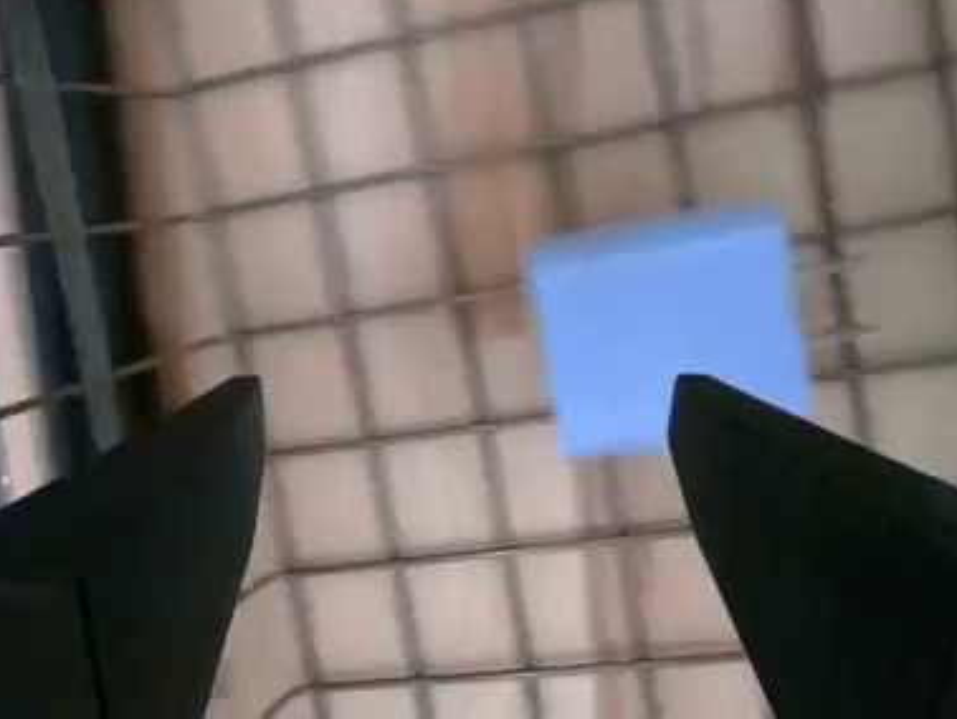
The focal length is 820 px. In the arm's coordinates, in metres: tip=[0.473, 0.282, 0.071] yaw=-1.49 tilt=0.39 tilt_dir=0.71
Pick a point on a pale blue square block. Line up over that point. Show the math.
Pale blue square block: at (662, 325)
Spot straight below the gripper: (525, 350)
Offset right in the image ≈ 0.027 m
Offset up in the image ≈ 0.008 m
Image right, in the arm's axes = (cos(yaw), sin(yaw)) = (cos(-1.49), sin(-1.49)) = (0.081, -0.997)
Image up, in the arm's axes = (-sin(yaw), cos(yaw)) = (0.997, 0.081)
Move = offset right × image right + offset up × image up = 0.027 × (0.081, -0.997) + 0.008 × (0.997, 0.081) = (0.010, -0.026) m
Goal = tip + move = (0.473, 0.282) + (0.010, -0.026) = (0.483, 0.256) m
Length of the move = √(0.010² + (-0.026)²) = 0.028 m
Already lined up (within 0.02 m)? 0.028 ≥ 0.02, so no
